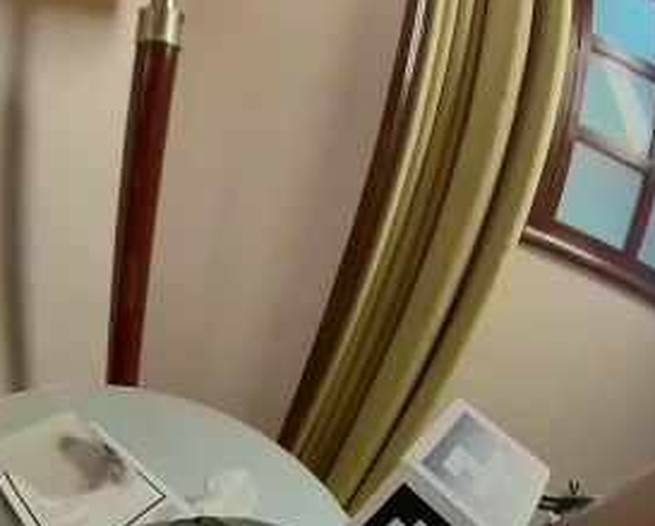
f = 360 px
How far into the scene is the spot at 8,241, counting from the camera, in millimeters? Roughly 512mm from the viewpoint.
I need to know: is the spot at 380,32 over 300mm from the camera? Yes.
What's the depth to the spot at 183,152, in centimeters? 81.3cm.
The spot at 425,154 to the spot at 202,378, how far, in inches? It's about 29.7in.
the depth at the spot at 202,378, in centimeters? That's 88.8cm.
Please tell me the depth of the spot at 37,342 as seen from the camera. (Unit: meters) It's 0.628m away.
